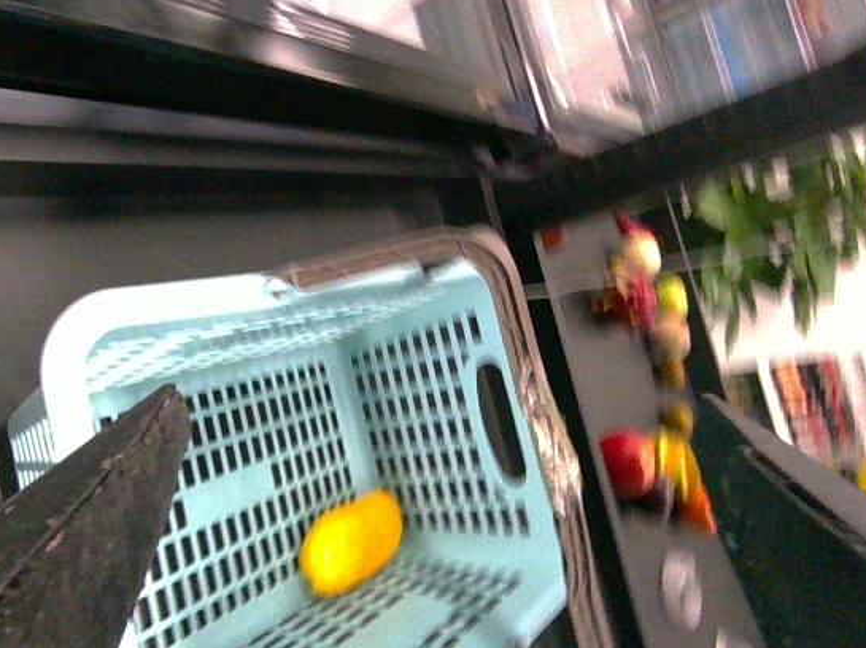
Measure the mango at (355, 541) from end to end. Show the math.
Actual size ≈ 10.4 cm
Endpoints: (301, 569), (403, 518)
Size in the image = √((403 − 301)² + (569 − 518)²) = 114 px
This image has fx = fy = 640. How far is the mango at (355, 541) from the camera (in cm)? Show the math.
Depth = focal length × actual size / size in the image = 640 × 10.4 / 114 = 58.4 cm
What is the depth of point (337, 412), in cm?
60.8
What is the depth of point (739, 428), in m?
0.087
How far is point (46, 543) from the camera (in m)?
0.067
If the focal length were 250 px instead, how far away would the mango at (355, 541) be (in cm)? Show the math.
Depth = focal length × actual size / size in the image = 250 × 10.4 / 114 = 22.8 cm
